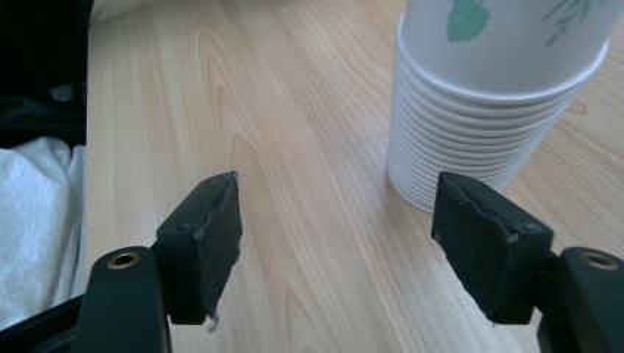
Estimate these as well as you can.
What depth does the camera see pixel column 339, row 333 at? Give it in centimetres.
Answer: Approx. 17.0 centimetres
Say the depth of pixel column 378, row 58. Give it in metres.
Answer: Approx. 0.266 metres
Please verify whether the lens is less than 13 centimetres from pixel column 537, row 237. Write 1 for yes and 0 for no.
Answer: 1
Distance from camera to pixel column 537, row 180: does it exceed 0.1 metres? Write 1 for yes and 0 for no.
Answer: 1
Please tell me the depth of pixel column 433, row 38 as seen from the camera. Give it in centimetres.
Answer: Approx. 10.5 centimetres
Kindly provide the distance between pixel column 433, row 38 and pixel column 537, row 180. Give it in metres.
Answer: Approx. 0.139 metres
